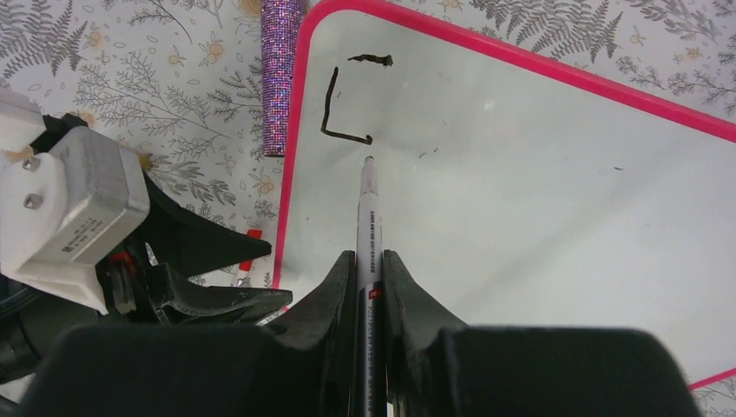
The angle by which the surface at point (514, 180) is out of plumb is 44 degrees.
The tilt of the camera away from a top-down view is 2 degrees.
